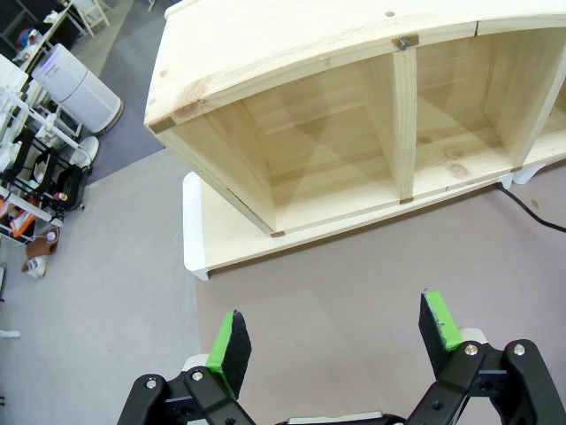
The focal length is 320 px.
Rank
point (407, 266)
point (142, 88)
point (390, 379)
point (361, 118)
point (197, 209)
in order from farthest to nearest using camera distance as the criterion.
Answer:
point (142, 88) > point (197, 209) > point (361, 118) > point (407, 266) > point (390, 379)

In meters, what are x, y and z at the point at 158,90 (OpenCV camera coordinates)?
(-0.097, -0.099, 0.225)

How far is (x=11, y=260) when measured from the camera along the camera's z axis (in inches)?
75.82

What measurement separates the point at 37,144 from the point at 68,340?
1.261 m

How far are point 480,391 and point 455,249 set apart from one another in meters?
0.400

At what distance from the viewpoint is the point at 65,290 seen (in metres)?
1.588

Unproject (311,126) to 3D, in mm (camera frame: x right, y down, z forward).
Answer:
(46, -145, 498)

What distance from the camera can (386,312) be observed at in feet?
1.416

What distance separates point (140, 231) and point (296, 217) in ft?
4.338

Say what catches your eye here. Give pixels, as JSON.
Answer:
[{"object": "cable", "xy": [538, 219]}]

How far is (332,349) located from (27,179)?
2.127 meters

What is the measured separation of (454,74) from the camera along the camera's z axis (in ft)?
1.408

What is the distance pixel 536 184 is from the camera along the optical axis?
0.413 m

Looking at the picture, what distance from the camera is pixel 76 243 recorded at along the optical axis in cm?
168.5

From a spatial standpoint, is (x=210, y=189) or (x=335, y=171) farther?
(x=210, y=189)

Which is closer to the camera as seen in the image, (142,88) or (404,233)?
(404,233)

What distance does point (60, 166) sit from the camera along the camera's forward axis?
1.676 metres

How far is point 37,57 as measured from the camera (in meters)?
2.163
